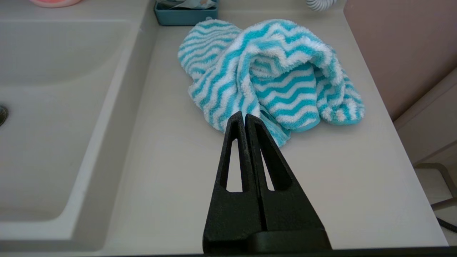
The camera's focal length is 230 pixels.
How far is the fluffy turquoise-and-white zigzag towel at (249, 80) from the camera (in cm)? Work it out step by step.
Physical size ≈ 18.2 cm
Edges: (191, 98), (335, 54)
Apparent size = sqrt((335 - 191)^2 + (98 - 54)^2) = 151 px
Depth = focal length * physical size / apparent size = 230 * 18.2 / 151 = 27.7 cm
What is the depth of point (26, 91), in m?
0.442
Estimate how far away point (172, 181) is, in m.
0.282
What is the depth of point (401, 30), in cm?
46.9
